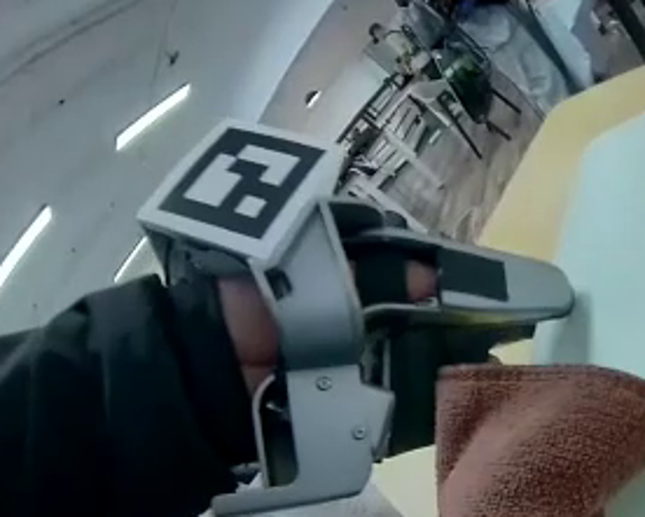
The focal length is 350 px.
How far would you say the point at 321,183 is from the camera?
0.146 meters

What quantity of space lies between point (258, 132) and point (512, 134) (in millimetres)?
2930

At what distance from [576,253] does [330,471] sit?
0.587ft

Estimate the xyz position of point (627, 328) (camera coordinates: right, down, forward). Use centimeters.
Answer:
(13.1, 2.5, 11.4)

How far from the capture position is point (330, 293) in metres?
0.123

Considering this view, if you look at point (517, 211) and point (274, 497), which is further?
point (517, 211)

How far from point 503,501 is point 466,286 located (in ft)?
0.293

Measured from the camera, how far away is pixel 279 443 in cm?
12.9

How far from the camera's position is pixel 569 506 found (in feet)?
0.184

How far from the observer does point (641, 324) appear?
4.29 inches

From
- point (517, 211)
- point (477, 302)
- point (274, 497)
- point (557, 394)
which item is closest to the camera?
point (557, 394)

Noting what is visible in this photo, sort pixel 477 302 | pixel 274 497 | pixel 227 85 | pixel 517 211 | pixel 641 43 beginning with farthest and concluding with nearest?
pixel 227 85 → pixel 641 43 → pixel 517 211 → pixel 477 302 → pixel 274 497

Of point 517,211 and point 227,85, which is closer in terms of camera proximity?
point 517,211

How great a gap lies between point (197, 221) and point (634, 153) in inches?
9.71

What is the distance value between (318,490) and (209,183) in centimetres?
12.1

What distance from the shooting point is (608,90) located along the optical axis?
368mm

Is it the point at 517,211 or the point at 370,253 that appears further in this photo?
the point at 517,211

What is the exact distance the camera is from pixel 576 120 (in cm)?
39.5

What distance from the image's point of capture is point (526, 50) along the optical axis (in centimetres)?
136.0

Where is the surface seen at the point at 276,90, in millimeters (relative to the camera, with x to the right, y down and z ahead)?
(-763, -2413, 5486)

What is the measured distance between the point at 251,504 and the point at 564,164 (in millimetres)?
438

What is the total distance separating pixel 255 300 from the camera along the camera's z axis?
13.9 cm

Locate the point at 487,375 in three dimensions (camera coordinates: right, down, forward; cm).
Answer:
(4.6, 3.3, 9.2)
